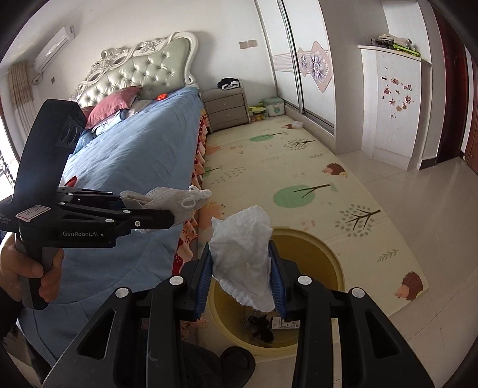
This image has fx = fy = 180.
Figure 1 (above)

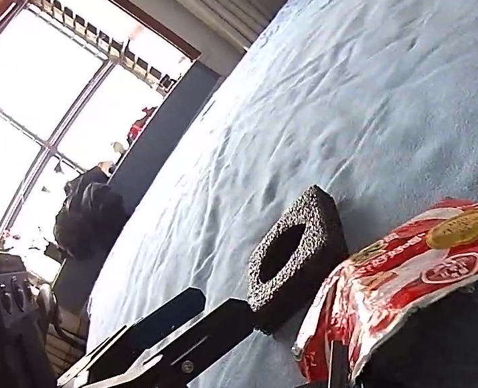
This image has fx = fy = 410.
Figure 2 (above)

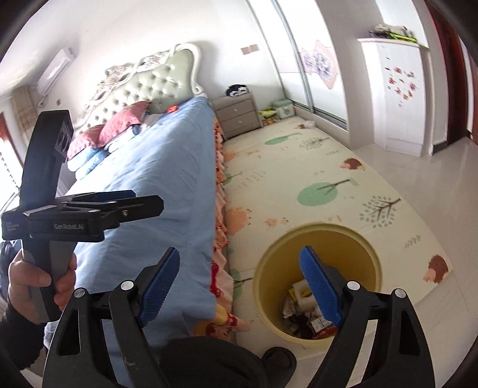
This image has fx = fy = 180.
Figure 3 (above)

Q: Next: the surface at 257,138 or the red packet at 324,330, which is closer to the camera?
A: the red packet at 324,330
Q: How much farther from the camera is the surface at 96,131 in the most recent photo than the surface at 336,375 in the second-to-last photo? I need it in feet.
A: 5 ft
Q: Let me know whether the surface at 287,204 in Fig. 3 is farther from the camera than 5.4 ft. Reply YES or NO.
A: NO
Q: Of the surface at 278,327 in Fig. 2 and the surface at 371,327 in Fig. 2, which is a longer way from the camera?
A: the surface at 278,327 in Fig. 2
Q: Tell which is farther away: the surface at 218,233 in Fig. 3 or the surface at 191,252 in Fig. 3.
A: the surface at 218,233 in Fig. 3
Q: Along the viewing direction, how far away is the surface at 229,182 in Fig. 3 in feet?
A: 4 ft
